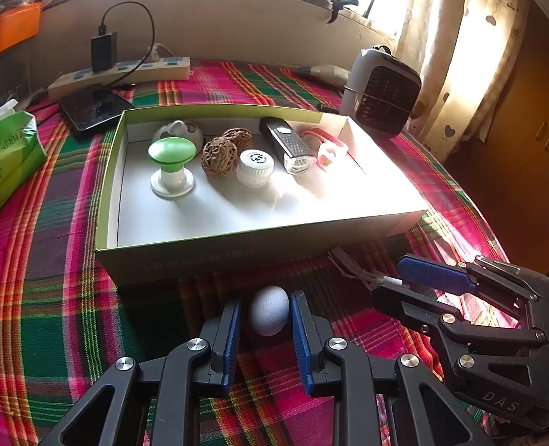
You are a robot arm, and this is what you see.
the surface at (182,173) → the power strip @ (161,72) length: 263 mm
front-most of the white cap @ (255,168), the power strip @ (161,72): The white cap
more remote of the green-topped knob @ (171,154) and the black light @ (290,144): The black light
viewer distance to the phone @ (96,105): 205 mm
closest to lens, the shallow green-edged box @ (226,261) or the small fan heater @ (385,90): The shallow green-edged box
the surface at (451,159) distance from viewpoint: 813 mm
the surface at (182,173)/the surface at (442,119) farther from lens: The surface at (442,119)
